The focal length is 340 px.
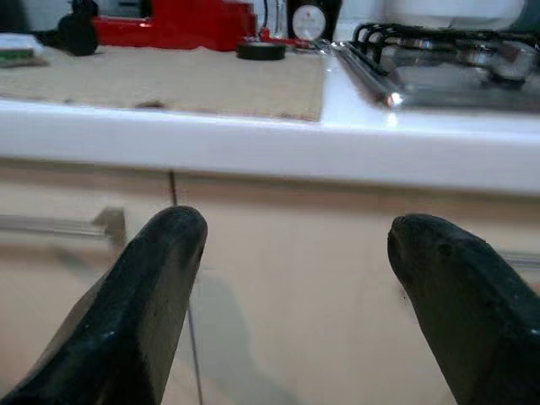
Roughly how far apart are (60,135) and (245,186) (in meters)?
0.125

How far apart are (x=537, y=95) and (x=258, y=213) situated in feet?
0.719

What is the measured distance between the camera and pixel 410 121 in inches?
8.64

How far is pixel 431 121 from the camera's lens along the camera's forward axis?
0.221 meters

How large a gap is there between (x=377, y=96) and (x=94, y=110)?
204 millimetres

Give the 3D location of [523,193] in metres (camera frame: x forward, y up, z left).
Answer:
(0.214, 0.003, -0.161)

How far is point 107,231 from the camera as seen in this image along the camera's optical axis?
10.44 inches

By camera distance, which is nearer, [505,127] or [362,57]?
[505,127]

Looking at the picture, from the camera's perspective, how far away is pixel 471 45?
406mm

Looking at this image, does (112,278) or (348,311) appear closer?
(112,278)

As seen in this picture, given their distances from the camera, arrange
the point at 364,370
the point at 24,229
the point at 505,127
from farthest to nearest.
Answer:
the point at 364,370
the point at 24,229
the point at 505,127

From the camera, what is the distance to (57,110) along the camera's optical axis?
0.217 metres

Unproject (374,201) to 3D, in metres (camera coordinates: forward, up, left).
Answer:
(0.246, -0.002, -0.076)

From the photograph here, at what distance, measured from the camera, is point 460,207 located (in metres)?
0.240

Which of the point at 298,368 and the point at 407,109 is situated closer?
the point at 407,109

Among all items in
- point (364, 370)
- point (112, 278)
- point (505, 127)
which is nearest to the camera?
point (112, 278)

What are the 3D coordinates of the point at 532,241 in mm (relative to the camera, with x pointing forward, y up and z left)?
(245, -31, -191)

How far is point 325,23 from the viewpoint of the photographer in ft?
1.989

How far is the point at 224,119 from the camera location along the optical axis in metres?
0.216

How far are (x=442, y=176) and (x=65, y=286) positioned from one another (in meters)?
0.322

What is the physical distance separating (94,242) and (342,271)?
201mm

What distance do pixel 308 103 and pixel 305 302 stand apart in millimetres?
170

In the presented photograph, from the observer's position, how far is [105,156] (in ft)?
0.731
